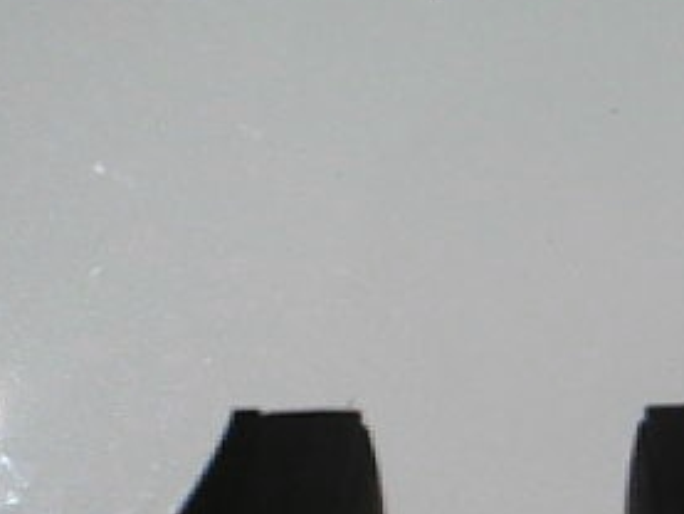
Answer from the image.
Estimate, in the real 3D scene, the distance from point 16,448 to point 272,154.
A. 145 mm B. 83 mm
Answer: A
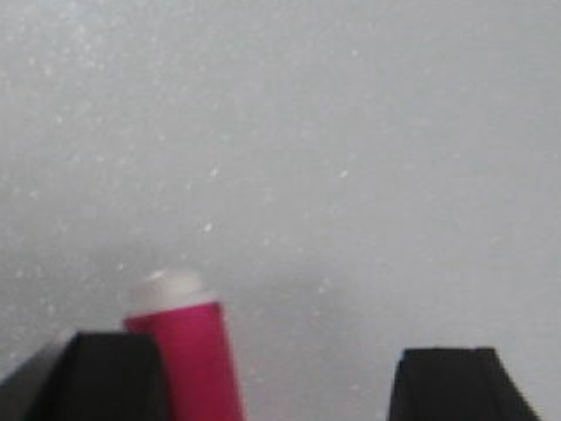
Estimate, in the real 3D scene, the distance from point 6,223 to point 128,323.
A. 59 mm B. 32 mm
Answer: B
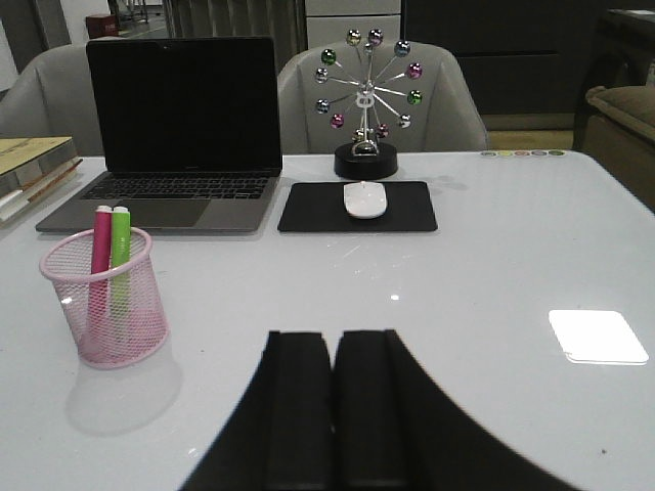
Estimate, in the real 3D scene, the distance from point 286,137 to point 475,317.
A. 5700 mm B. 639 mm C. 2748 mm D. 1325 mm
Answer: B
